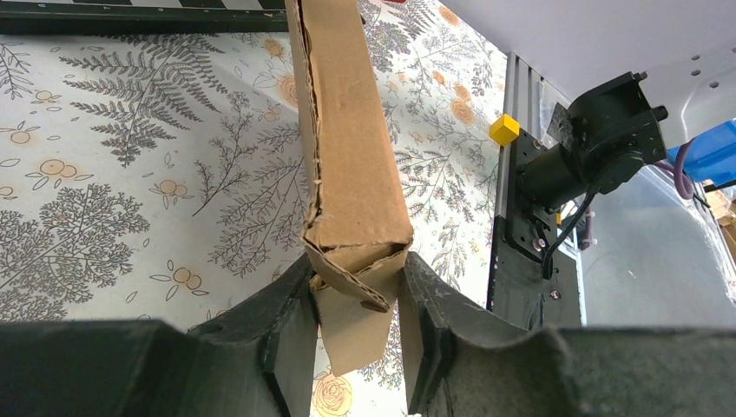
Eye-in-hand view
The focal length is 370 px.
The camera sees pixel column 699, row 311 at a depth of 541 mm.
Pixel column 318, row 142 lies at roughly 127 mm from the camera.
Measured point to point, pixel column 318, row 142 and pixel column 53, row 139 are 196 mm apart.
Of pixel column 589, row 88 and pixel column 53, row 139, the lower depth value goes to pixel column 53, row 139.
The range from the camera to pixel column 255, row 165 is 283 mm.
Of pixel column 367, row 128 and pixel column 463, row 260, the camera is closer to pixel column 367, row 128.
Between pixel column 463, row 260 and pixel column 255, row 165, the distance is 201 mm.
